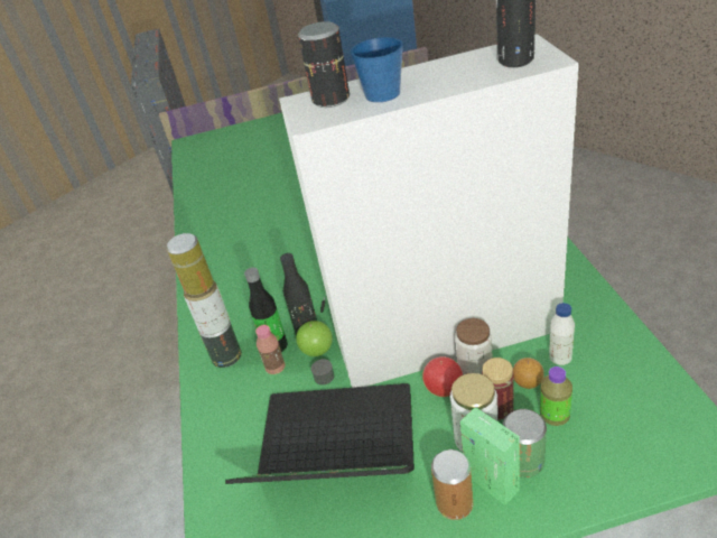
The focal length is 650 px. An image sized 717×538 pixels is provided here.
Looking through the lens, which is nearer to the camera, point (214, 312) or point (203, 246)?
point (214, 312)

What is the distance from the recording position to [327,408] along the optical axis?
1372 millimetres

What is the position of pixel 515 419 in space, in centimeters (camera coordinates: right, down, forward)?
(27.9, 26.8, 116.6)

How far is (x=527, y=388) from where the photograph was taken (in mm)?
1335

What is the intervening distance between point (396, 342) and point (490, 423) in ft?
1.018

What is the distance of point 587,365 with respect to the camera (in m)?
1.373

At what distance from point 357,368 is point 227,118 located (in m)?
1.459

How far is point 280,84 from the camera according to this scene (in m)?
2.477

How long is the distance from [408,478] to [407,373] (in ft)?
0.837

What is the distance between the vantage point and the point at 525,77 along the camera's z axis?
41.92 inches

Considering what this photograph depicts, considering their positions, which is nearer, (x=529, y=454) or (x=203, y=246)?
(x=529, y=454)

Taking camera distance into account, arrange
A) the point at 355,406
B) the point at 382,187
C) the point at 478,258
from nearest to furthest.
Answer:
the point at 382,187 < the point at 478,258 < the point at 355,406

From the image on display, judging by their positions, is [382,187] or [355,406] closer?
[382,187]

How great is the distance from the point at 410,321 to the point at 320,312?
34.6cm

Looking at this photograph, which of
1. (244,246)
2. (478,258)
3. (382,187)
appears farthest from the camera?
(244,246)

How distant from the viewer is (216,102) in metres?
2.454

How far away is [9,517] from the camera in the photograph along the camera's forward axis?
241.3 centimetres

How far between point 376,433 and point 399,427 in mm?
46

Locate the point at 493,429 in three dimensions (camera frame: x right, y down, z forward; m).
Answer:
(0.225, 0.268, 1.096)

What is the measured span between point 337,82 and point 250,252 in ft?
2.888

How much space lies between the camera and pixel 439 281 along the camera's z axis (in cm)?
128.7

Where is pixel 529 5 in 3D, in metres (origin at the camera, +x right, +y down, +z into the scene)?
(0.268, -0.414, 1.032)

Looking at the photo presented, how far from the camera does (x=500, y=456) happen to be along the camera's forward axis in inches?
42.51
